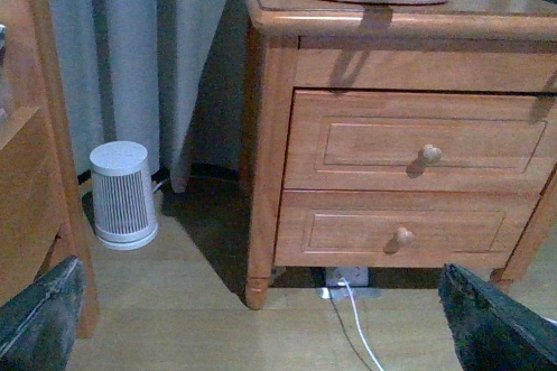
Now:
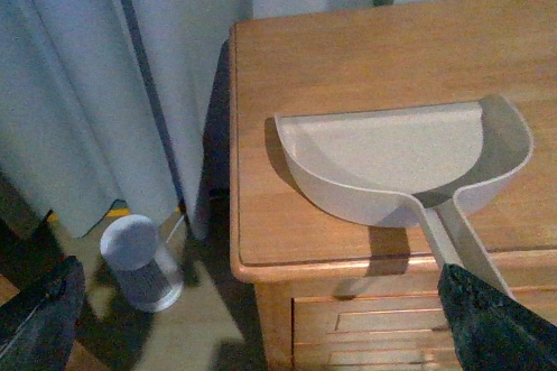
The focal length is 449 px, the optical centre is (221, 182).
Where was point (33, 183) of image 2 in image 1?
hidden
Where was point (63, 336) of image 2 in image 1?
on the gripper
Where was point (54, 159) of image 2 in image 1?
hidden
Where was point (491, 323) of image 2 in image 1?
on the gripper
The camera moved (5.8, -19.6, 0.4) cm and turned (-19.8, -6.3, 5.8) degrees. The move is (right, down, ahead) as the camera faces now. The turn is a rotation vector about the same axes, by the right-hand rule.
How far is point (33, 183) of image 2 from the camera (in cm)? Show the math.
Match in image 1: hidden, so can't triangulate
Estimated depth: about 89.8 cm
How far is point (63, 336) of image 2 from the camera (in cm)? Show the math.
Match in image 1: it moves with the camera, so can't triangulate
Estimated depth: about 9.0 cm
